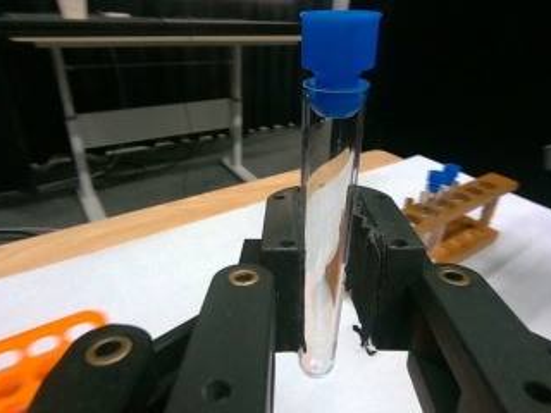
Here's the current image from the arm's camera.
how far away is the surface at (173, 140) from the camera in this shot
2.369 meters
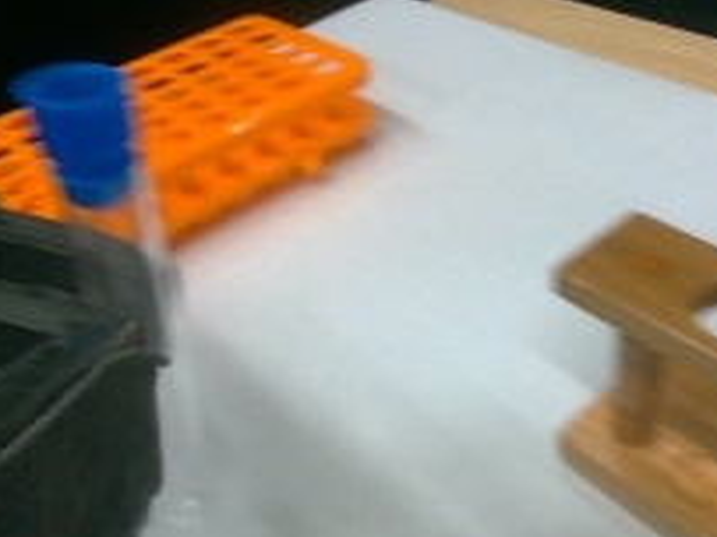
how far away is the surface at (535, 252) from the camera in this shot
0.337 meters
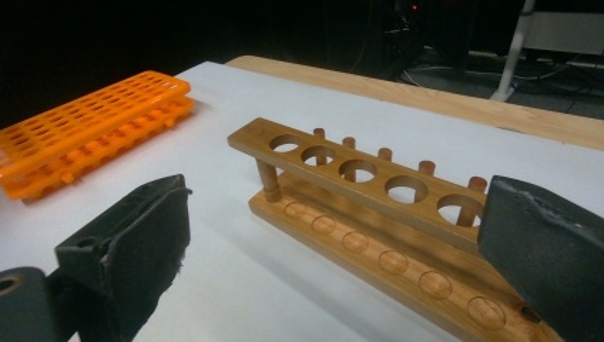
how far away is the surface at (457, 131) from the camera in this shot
0.342 meters
